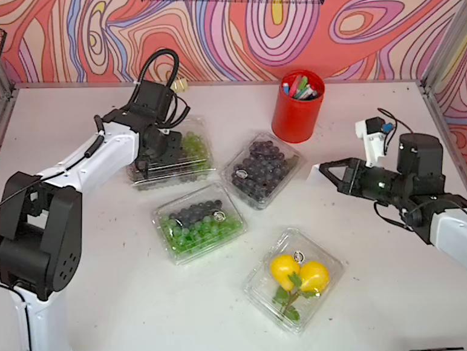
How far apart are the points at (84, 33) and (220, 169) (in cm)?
50.2
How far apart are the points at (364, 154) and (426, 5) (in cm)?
52.3
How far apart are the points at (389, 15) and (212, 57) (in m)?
0.461
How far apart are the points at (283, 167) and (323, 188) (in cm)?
11.5
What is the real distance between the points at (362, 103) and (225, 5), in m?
0.461
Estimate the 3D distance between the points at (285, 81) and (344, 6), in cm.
24.0
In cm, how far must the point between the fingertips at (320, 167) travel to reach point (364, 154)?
10.4
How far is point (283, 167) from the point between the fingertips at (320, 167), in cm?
13.4
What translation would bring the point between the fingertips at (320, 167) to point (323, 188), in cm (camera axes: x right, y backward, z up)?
4.9, -15.5, -6.4
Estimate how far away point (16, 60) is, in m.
1.202
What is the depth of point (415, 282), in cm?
88.3
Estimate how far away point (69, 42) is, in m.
1.165
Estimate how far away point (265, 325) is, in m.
0.833
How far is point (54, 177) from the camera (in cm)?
54.6
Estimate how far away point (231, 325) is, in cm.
84.7
